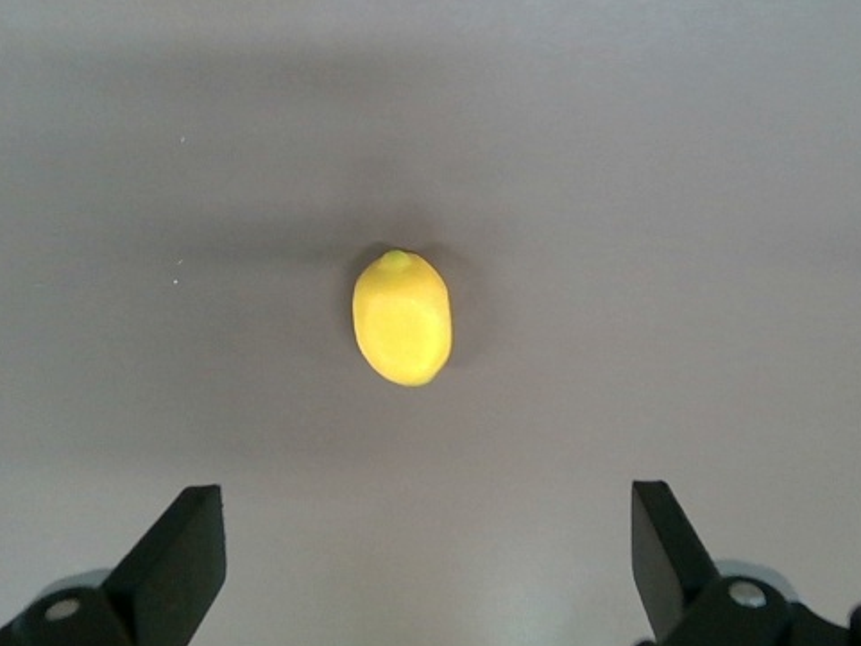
the lemon near (x=403, y=321) major axis length (centimeters):
8.5
the lemon near (x=403, y=321) width estimate (centimeters):
5.8
